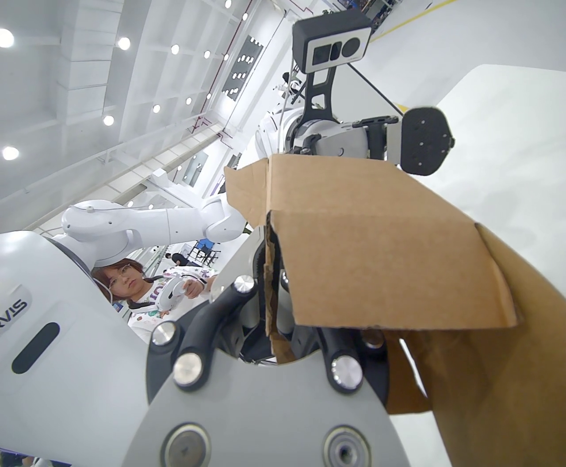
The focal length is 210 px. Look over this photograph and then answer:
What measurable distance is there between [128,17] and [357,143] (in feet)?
17.77

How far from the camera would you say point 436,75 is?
1318 mm

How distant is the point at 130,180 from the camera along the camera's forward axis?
15.652 feet

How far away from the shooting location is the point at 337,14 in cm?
17.7

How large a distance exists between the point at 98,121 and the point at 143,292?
4.94 metres

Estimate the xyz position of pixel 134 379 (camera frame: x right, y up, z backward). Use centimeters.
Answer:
(-25.8, -28.1, -34.5)

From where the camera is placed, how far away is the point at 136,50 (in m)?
3.70

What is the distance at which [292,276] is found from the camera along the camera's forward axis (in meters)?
0.07

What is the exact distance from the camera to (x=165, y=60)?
433.8 centimetres

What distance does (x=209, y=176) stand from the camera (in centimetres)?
596.1

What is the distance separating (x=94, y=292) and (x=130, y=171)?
5754 millimetres

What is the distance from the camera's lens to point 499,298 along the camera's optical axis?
0.06 m

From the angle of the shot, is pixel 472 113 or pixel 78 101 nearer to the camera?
pixel 472 113

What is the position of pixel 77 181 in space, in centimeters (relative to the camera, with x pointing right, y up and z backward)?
(-418.3, 79.8, -407.5)

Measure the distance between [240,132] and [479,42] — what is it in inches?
221.50

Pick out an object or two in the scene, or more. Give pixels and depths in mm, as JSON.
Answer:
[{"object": "carton", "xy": [380, 248], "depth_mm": 73}]

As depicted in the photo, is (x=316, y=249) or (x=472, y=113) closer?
(x=316, y=249)

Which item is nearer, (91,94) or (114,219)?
(114,219)
